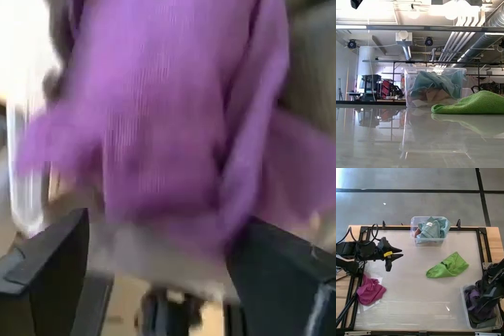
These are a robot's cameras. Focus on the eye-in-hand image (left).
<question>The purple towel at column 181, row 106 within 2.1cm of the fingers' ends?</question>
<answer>No.</answer>
